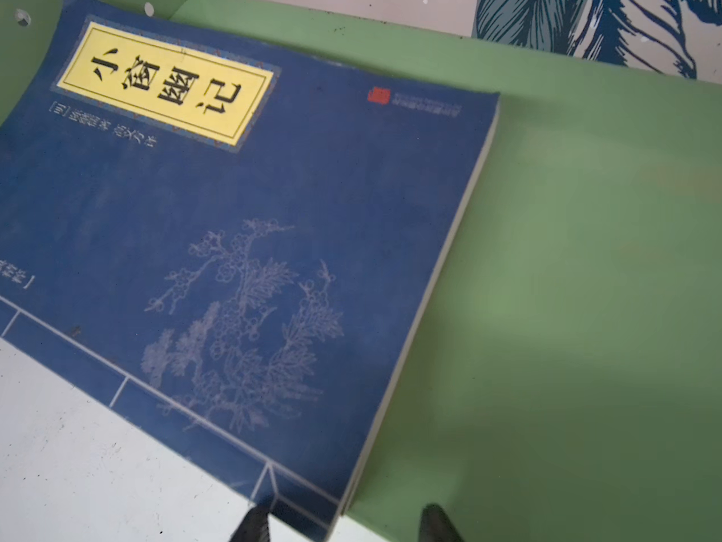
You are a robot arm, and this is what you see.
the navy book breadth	5 in.
